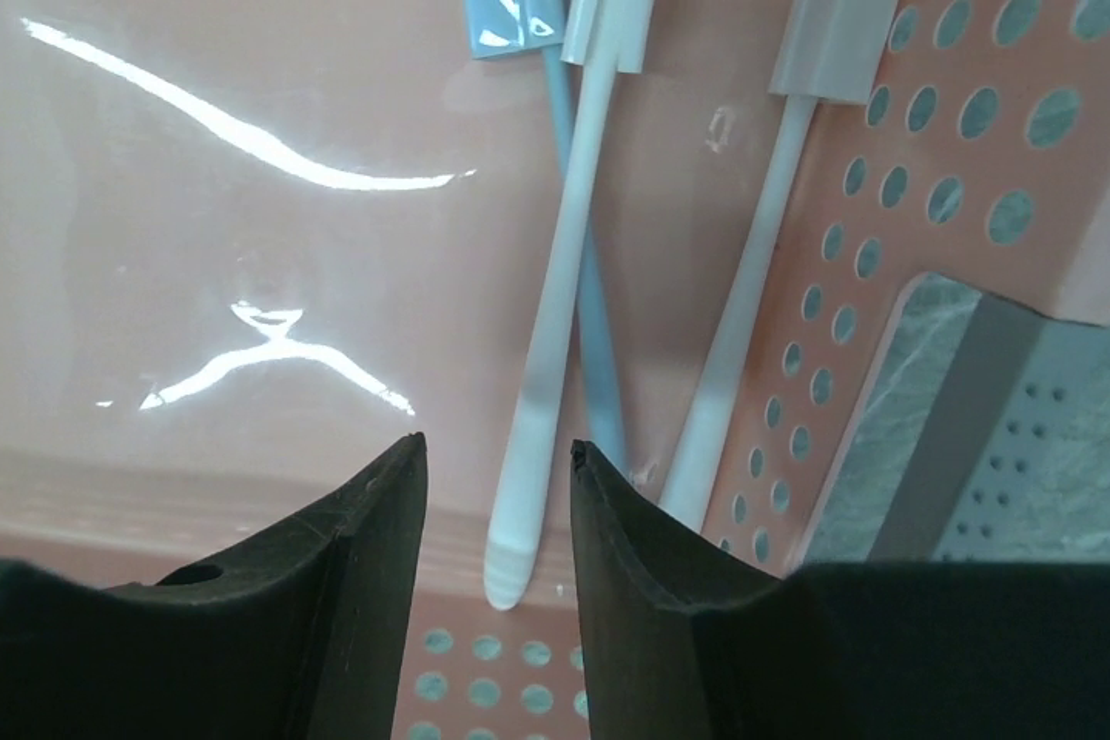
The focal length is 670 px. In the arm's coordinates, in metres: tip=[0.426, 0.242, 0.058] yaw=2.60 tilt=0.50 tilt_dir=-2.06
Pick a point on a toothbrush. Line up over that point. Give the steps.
Toothbrush: pixel (606, 30)
Where the gripper would land: (504, 383)
Error right in the image ~ 0.022 m
Error up in the image ~ 0.086 m
Image right, in the arm's axes = (cos(yaw), sin(yaw)) = (cos(2.60), sin(2.60)) = (-0.857, 0.516)
Image up, in the arm's axes = (-sin(yaw), cos(yaw)) = (-0.516, -0.857)
Move = error right * image right + error up * image up = 0.022 * (-0.857, 0.516) + 0.086 * (-0.516, -0.857) = (-0.063, -0.062) m
Goal = tip + move = (0.426, 0.242) + (-0.063, -0.062) = (0.363, 0.180) m
Length of the move = sqrt((-0.063)**2 + (-0.062)**2) = 0.088 m
Lined up before the move (within 0.02 m)? 0.088 >= 0.02, so no
